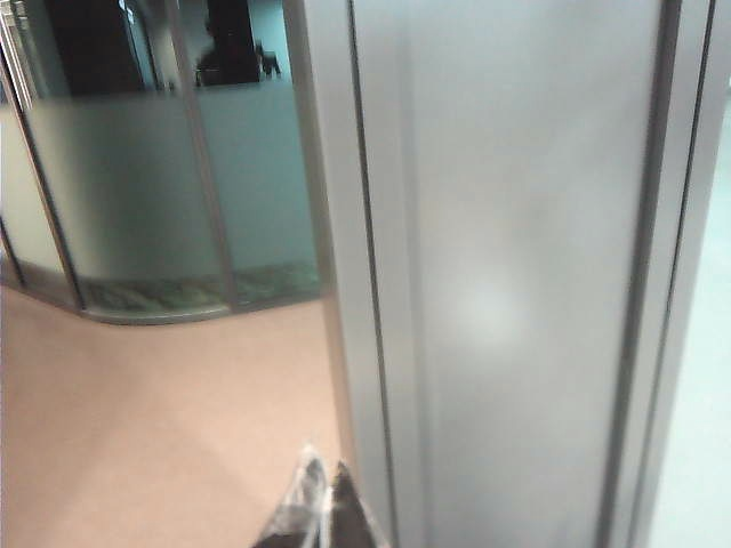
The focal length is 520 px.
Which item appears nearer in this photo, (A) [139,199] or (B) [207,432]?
(B) [207,432]

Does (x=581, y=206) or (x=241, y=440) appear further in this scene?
(x=241, y=440)

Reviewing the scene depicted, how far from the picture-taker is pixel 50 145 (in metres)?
2.294

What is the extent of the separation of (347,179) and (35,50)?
241.7cm

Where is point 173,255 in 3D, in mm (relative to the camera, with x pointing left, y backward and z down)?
(984, -2530, -98)

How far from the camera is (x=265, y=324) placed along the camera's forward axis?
8.465 ft

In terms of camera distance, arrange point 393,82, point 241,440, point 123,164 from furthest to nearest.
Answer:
1. point 123,164
2. point 241,440
3. point 393,82

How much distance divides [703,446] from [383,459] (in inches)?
17.68

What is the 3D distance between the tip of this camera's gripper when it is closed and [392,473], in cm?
34.8

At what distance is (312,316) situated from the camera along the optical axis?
263.2 centimetres

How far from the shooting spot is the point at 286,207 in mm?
2557

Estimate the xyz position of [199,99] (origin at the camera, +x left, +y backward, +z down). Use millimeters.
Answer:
(770, -2282, -770)

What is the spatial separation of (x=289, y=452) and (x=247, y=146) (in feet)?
4.573

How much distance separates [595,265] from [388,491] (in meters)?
0.250

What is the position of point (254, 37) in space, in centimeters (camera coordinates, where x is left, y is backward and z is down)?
(52.4, -225.5, -103.2)

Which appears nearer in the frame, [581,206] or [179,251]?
[581,206]

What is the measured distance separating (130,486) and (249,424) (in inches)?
16.35

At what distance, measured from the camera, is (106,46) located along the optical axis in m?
2.148

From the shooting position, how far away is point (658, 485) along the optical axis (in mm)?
547

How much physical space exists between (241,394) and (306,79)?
1888 mm

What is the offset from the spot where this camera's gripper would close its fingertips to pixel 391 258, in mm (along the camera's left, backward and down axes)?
(-20, -259, -49)

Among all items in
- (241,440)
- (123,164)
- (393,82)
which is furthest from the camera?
(123,164)

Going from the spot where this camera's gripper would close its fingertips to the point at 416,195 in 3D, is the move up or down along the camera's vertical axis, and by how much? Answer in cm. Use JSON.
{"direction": "up", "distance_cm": 9.1}

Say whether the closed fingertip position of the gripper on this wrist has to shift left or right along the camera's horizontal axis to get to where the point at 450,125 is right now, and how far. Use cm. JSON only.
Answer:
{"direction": "right", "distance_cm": 5.8}

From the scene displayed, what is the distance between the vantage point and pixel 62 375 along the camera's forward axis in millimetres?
2245

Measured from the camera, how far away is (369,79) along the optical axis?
0.307 metres

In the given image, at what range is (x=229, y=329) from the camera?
8.405 ft
